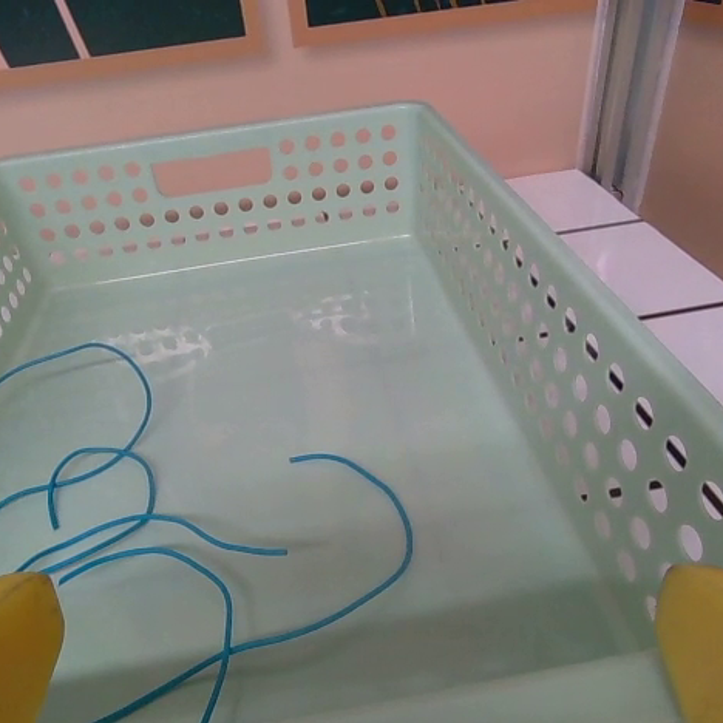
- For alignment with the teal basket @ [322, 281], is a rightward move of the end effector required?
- no
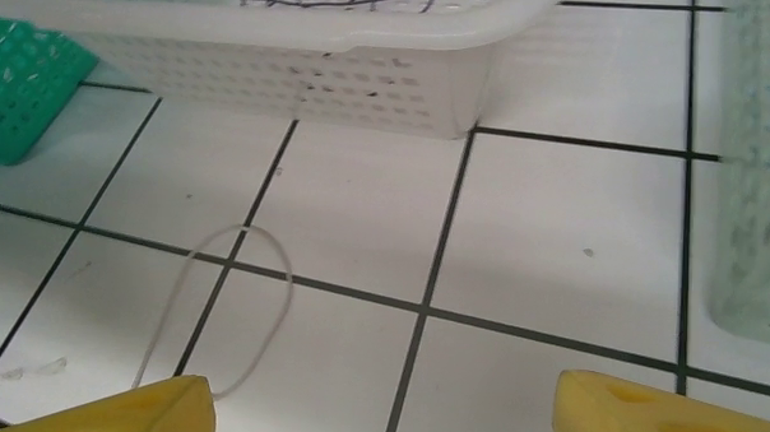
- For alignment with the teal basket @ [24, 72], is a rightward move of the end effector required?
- no
